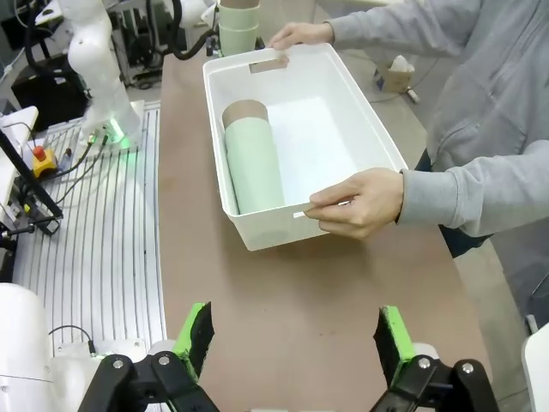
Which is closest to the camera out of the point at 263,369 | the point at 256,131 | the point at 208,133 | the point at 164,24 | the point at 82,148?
the point at 263,369

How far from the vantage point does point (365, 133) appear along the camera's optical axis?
0.50 meters

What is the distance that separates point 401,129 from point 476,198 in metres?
2.05

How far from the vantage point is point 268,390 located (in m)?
0.46

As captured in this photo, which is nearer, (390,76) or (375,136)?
(375,136)

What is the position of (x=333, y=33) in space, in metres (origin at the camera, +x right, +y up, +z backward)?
(0.119, 0.373, -0.543)

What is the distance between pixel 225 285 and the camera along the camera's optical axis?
552 millimetres

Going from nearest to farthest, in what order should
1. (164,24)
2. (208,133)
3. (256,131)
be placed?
(256,131) < (208,133) < (164,24)

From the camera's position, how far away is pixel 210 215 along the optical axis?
0.63 metres

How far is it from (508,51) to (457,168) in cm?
30.9

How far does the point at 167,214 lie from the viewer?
623 mm

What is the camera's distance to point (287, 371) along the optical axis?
1.568 feet

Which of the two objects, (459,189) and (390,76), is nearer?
(459,189)

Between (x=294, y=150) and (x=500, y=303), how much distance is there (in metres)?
1.76

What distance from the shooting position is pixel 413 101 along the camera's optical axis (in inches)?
94.23

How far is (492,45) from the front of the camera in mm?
430

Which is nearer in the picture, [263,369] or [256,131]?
[263,369]

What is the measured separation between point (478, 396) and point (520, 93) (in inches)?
23.33

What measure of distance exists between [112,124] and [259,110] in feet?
1.83

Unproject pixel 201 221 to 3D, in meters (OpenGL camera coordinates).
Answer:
(-0.151, -0.010, -0.619)

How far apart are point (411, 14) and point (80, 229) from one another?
984 millimetres

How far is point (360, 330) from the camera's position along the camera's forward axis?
20.44 inches

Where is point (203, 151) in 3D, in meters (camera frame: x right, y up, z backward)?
(-0.171, 0.155, -0.715)
